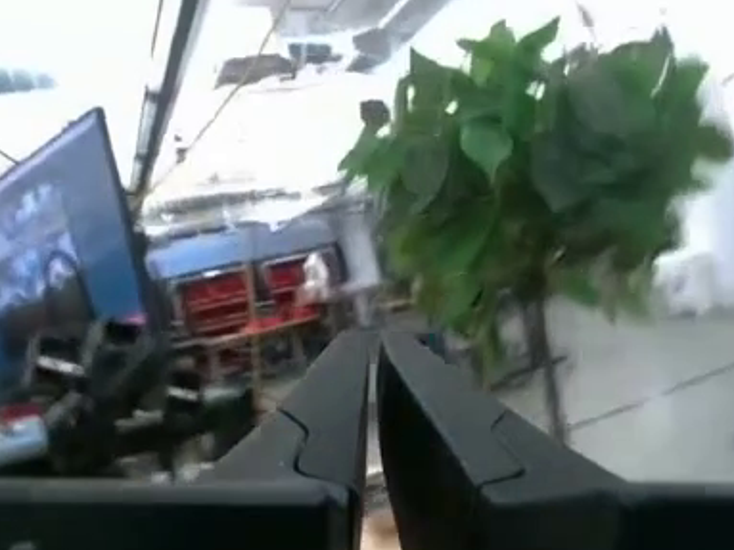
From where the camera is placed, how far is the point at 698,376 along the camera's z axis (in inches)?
154.53

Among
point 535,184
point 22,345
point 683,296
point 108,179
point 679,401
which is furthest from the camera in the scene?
point 683,296

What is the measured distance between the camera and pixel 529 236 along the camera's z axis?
1.078 ft

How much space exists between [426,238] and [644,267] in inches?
5.34

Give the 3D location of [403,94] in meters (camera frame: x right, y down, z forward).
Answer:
(0.020, -0.103, 0.353)

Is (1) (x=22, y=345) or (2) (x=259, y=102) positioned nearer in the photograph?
(1) (x=22, y=345)

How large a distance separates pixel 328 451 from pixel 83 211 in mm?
1164

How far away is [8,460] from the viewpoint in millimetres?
987

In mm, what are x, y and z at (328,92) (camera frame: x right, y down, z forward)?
(-305, -1421, 4783)

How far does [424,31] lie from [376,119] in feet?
14.03

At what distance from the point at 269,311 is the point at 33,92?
2.38 m

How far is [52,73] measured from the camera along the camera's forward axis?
3.51 metres

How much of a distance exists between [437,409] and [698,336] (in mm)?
4571

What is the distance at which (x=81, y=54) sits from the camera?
344.5 centimetres

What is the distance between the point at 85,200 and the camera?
3.572 ft

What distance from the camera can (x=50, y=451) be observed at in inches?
25.63

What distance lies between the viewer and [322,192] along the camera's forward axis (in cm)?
484.5

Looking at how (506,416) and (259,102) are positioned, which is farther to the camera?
(259,102)

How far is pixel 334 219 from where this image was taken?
515.8cm

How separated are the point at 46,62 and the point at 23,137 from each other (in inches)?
20.74

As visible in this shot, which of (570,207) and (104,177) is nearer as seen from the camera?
(570,207)

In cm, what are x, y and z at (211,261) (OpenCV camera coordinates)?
(-124.0, -10.9, 485.9)

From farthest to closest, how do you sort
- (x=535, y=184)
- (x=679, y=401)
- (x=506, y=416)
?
(x=679, y=401) → (x=535, y=184) → (x=506, y=416)
